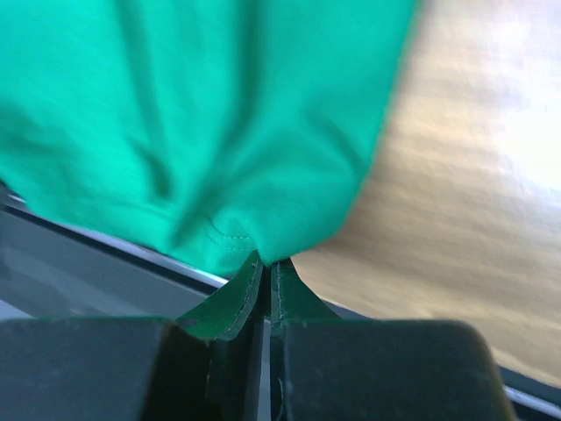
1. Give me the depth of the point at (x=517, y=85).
Looks like 108 mm.
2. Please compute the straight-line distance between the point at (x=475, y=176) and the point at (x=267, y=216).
Around 81 mm, point to point.
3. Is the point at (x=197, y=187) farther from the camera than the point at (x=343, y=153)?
yes
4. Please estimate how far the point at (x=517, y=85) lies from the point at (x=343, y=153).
Estimated: 60 mm.
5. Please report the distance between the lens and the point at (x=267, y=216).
The depth is 148 mm.
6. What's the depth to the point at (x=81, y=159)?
That's 195 mm.
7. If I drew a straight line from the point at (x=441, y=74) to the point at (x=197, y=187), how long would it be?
Looks like 113 mm.
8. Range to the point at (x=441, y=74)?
Maybe 114 mm.
